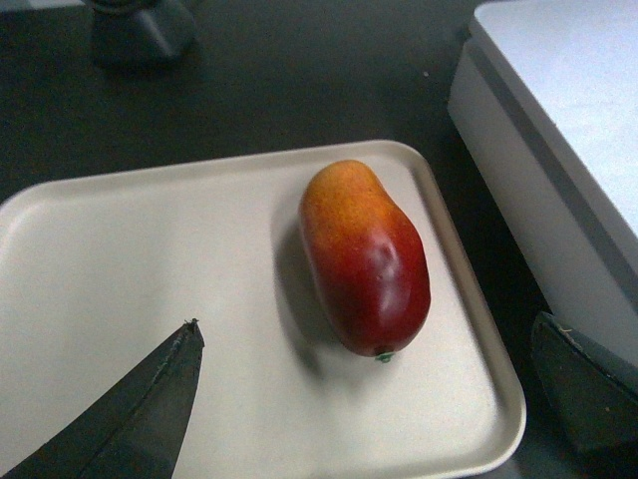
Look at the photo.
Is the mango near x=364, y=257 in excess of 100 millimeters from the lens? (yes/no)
Yes

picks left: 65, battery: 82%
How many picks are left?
65 picks

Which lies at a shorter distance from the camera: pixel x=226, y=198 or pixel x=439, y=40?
Pixel x=226, y=198

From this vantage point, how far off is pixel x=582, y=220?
About 187 millimeters

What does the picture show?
A red and orange mango-like fruit lies on a cream tray on a dark surface, with gripper fingers at the edges and a white object at the right.

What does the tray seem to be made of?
Plastic, by the look of it

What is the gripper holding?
Nothing

